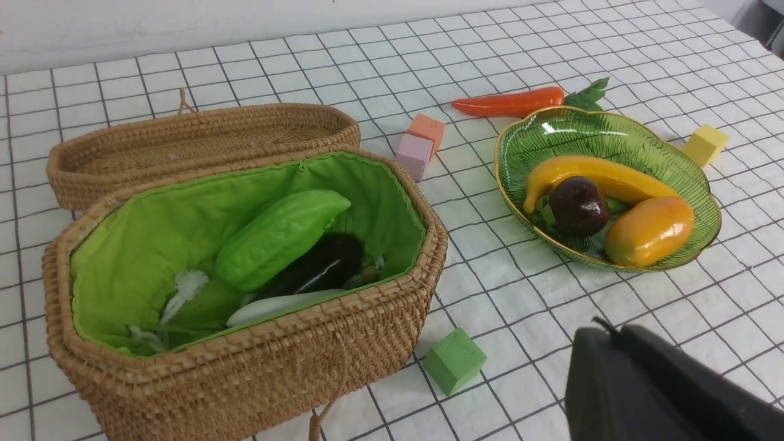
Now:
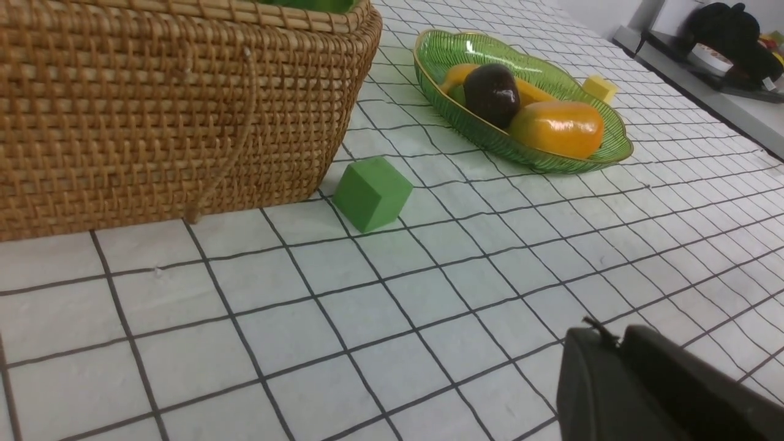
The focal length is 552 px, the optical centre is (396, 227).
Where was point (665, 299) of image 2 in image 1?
hidden
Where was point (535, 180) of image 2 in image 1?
[619, 291]
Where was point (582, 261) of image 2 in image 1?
hidden
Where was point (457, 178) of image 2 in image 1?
[537, 308]
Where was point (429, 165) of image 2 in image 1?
[511, 297]
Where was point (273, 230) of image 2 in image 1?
[376, 408]
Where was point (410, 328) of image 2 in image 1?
out of view
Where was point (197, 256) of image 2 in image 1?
out of view
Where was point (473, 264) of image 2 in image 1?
[545, 414]
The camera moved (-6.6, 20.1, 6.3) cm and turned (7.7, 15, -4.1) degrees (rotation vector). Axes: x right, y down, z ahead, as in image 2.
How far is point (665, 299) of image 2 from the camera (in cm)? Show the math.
Same point in image 1: hidden, so can't triangulate
Depth ≈ 46.7 cm
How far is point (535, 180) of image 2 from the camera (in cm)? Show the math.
Same point in image 1: (619, 291)
Lens distortion: small
With the camera's turn undone = (619, 291) rotated by (-7.7, -15, 4.1) degrees = (460, 372)
Shift in y = 372 - 180 = 192 px
Pixels from centre = 372 - 227 = 145 px
Depth = (focal length * move down - pixels from centre * move ahead) / shift = (552 * 20.1 - 145 * 6.3) / 192 = (11095.2 - 913.5) / 192 = 10181.7 / 192 = 53.0 cm
